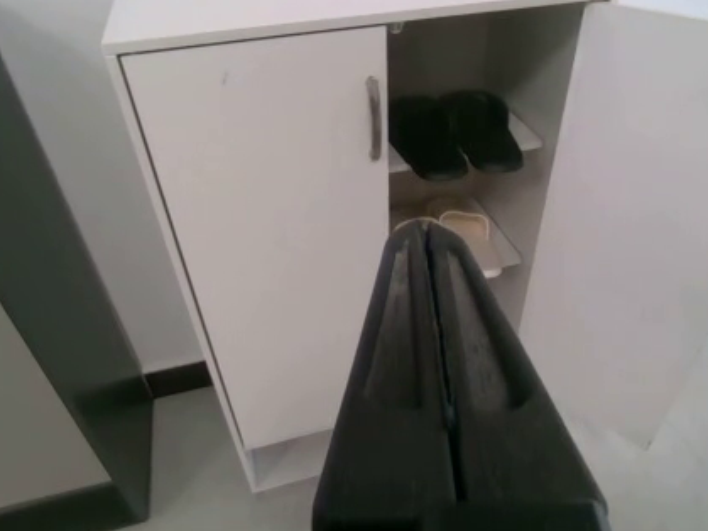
Let me know whether the point at (622, 32) is farther from the camera than 100 centimeters. Reply YES or NO.
NO.
Let me know whether the point at (144, 330) is farther from the camera than 50 centimeters. Reply YES or NO.
YES.
Let me know whether the point at (556, 110) is farther from the camera than 150 centimeters. Reply YES or NO.
NO.
Let me know whether the point at (83, 416) is farther from the camera than 160 centimeters. Reply YES or NO.
NO.
Let me know whether the point at (534, 90) is farther from the camera than 170 centimeters. Reply YES or NO.
NO.
